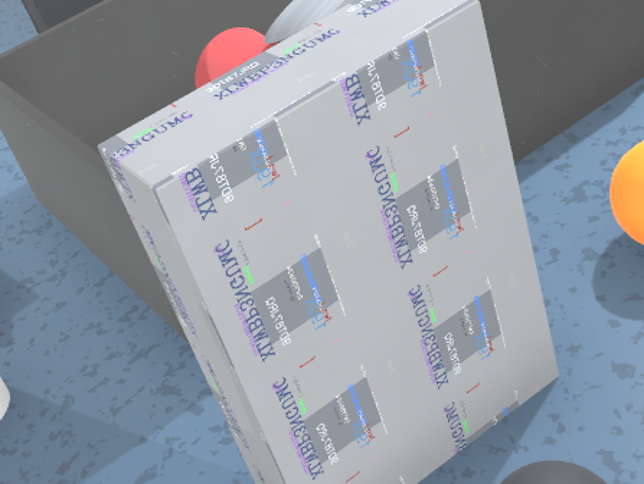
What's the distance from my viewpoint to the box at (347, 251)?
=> 17 inches.
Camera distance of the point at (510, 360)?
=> 20 inches.
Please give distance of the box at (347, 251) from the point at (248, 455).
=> 5 inches.
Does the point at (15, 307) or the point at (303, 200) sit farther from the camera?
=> The point at (15, 307).
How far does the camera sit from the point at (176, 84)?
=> 34 inches.
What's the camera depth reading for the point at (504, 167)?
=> 18 inches.
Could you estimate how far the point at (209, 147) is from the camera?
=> 15 inches.
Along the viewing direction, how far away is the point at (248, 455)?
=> 19 inches.
